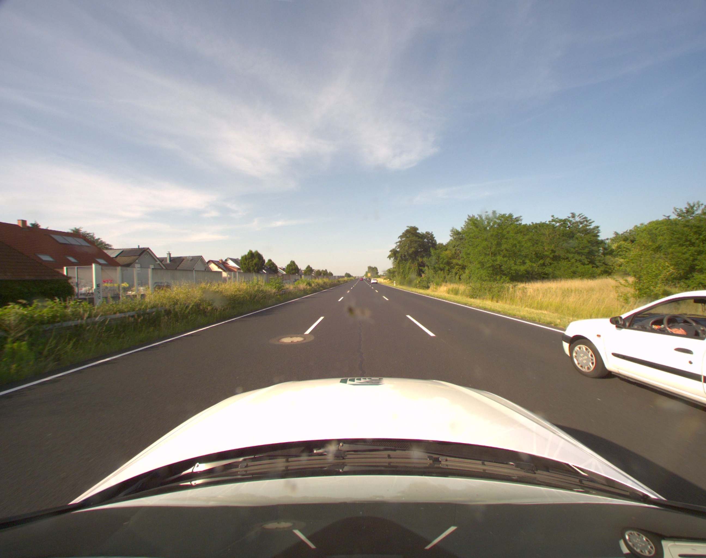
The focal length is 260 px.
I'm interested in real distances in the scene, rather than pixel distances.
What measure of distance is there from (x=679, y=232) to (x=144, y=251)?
62.9 meters

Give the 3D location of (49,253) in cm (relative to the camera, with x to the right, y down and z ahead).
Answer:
(-3515, -269, 3013)

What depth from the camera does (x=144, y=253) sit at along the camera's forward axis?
44.2 metres

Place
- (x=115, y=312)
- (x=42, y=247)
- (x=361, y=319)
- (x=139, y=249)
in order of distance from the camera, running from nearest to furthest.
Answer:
(x=115, y=312), (x=361, y=319), (x=42, y=247), (x=139, y=249)

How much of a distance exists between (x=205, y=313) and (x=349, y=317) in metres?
5.60

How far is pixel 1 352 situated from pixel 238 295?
8.22 meters

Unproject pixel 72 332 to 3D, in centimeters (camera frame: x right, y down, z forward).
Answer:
(-641, 122, 592)

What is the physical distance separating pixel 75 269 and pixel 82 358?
124 feet

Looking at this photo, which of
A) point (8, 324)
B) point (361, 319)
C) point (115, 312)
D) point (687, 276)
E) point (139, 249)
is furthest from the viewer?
point (139, 249)

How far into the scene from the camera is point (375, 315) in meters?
10.9

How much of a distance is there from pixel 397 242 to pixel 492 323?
144 feet

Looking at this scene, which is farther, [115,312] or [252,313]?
[252,313]

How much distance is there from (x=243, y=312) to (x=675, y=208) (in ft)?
102

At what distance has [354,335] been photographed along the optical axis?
7.11 meters

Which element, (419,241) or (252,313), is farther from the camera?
(419,241)

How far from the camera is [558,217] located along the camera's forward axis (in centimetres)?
4876

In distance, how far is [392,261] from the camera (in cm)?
5539

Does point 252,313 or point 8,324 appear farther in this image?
point 252,313

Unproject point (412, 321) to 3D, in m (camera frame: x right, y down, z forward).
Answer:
(1.96, 1.57, 9.56)

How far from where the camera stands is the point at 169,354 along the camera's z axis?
557 cm

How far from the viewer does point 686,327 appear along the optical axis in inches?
111

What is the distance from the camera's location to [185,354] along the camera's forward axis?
18.2 ft

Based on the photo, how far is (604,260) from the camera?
45.0 m
